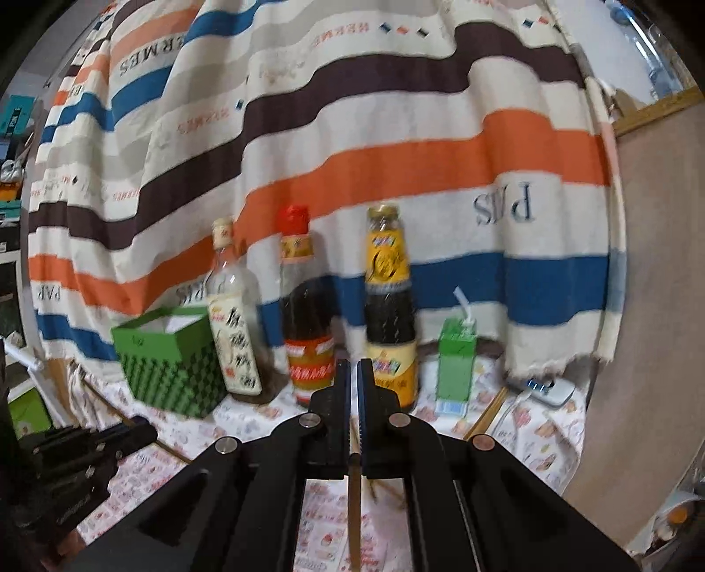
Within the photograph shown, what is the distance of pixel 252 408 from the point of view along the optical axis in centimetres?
33.6

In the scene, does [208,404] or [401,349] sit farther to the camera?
[208,404]

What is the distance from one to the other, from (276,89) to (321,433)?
38.7 centimetres

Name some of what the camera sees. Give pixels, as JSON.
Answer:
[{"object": "stick", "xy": [354, 496]}]

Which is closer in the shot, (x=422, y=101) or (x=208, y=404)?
(x=422, y=101)

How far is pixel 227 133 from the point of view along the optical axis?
32.9cm

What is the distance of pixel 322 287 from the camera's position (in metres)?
0.321

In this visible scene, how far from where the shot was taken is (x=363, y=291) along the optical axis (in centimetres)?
30.7

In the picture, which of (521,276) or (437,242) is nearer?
(521,276)

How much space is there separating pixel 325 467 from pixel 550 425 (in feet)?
1.123

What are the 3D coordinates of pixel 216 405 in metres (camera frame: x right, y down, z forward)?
(-0.200, 0.159, 0.334)

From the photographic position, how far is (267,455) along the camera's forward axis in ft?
0.203

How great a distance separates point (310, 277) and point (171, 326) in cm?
31.4

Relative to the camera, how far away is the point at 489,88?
0.578 feet

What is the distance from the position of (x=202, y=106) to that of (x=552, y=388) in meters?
0.634

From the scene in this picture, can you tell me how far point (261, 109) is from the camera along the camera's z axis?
0.277 metres

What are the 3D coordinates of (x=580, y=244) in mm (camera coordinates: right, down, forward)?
(239, -54, 205)

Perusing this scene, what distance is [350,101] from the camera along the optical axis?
0.805 feet
